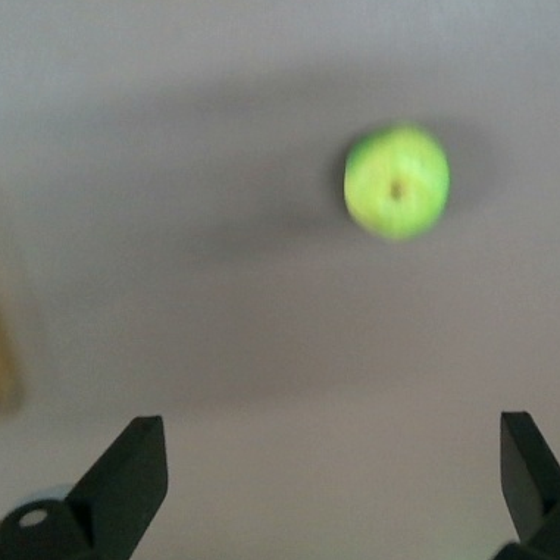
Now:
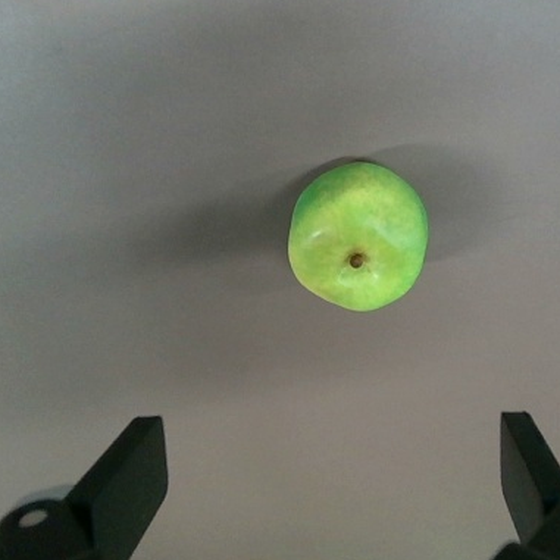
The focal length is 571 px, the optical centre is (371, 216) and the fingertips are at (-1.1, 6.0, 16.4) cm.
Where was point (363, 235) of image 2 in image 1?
[404, 171]
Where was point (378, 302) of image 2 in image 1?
[411, 227]
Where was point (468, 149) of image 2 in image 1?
[482, 121]
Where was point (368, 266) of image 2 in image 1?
[404, 198]
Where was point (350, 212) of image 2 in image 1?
[394, 153]
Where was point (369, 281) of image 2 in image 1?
[405, 209]
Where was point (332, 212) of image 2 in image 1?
[381, 153]
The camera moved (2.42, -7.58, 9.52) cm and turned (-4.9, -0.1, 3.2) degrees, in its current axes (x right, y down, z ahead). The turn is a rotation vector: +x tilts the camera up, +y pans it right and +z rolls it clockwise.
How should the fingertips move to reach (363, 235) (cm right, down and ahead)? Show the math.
In image 1: (404, 171)
Lens distortion: small
Corrected for the turn = (404, 171) rotated by (4.9, 0.1, -3.2) degrees = (401, 120)
Shift in y = 120 - 235 = -115 px
Pixels from centre = 120 - 216 = -96 px
Depth = (focal length · move down - pixels from centre · move ahead) / shift = (571 · (-7.58) - (-96) · 9.52) / (-115) = (-4328.18 - (-913.92)) / (-115) = -3414.26 / (-115) = 29.7 cm
Right of the camera = (x - centre x) · depth / focal length = (363 - 371) · 29.7 / 571 = -0.4 cm
Down from the camera = (y - centre y) · depth / focal length = (235 - 216) · 29.7 / 571 = 1.0 cm
From the fingertips = (right, down, depth) - fingertips = (-0.4, 1.0, 29.7) - (-1.1, 6.0, 16.4) = (0.7, -5.0, 13.3) cm
Would closing now pinch that exact spot? no
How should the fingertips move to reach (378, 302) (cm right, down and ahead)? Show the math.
In image 1: (411, 227)
Lens distortion: small
Corrected for the turn = (411, 227) rotated by (4.9, 0.1, -3.2) degrees = (411, 176)
Shift in y = 176 - 302 = -126 px
Pixels from centre = 176 - 216 = -40 px
Depth = (focal length · move down - pixels from centre · move ahead) / shift = (571 · (-7.58) - (-40) · 9.52) / (-126) = (-4328.18 - (-380.8)) / (-126) = -3947.38 / (-126) = 31.3 cm
Right of the camera = (x - centre x) · depth / focal length = (378 - 371) · 31.3 / 571 = 0.4 cm
Down from the camera = (y - centre y) · depth / focal length = (302 - 216) · 31.3 / 571 = 4.7 cm
From the fingertips = (right, down, depth) - fingertips = (0.4, 4.7, 31.3) - (-1.1, 6.0, 16.4) = (1.5, -1.3, 14.9) cm
Would closing now pinch that exact spot? no
